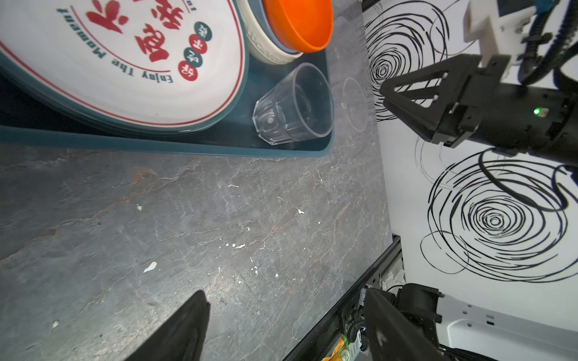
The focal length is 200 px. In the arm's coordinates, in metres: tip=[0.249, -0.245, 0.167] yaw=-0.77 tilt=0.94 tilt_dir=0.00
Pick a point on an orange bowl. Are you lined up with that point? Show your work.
Orange bowl: at (299, 19)
Spot straight below the gripper: (173, 253)
Offset right in the picture ~ 0.115 m
Offset up in the picture ~ 0.280 m
Picture right, in the arm's axes = (cos(yaw), sin(yaw)) = (cos(-0.77), sin(-0.77)) = (0.718, -0.696)
Picture up, in the arm's axes = (-sin(yaw), cos(yaw)) = (0.696, 0.718)
Move = offset right * picture right + offset up * picture up = 0.115 * (0.718, -0.696) + 0.280 * (0.696, 0.718) = (0.277, 0.121) m
New position = tip + move = (0.249, -0.245) + (0.277, 0.121) = (0.526, -0.124) m
Length of the move = sqrt(0.277**2 + 0.121**2) = 0.302 m
Lined up (within 0.02 m)? 0.302 >= 0.02, so no
